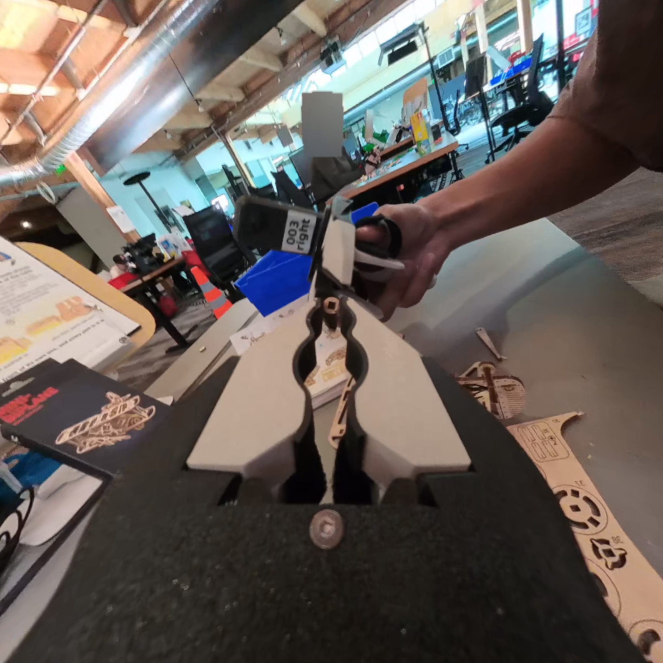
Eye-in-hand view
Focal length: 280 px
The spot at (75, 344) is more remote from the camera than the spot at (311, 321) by 270mm.
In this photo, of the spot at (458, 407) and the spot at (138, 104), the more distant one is the spot at (138, 104).
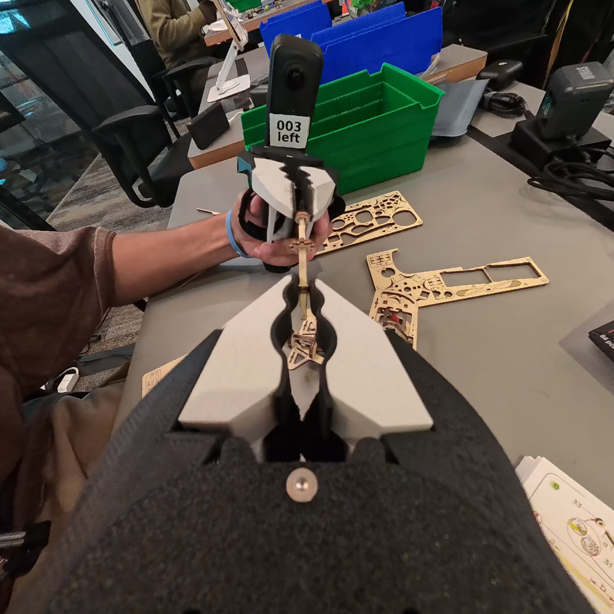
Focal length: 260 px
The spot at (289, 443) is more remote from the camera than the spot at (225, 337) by 130mm.
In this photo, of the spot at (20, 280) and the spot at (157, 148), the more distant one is the spot at (157, 148).
